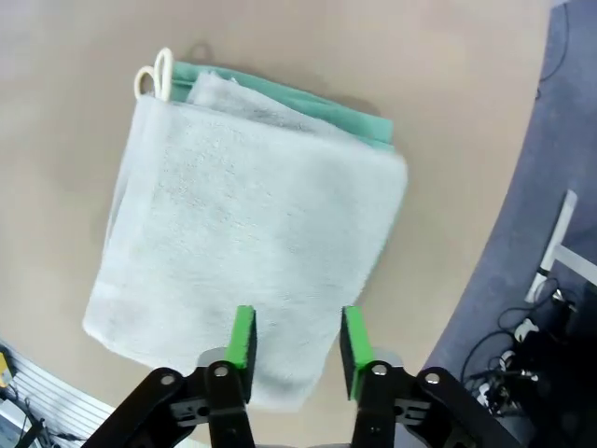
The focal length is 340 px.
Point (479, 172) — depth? 9.1 in.
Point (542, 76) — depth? 37.8 in.
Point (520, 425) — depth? 39.3 in.
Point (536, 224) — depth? 44.1 in.
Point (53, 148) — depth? 9.5 in.
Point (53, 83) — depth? 8.9 in.
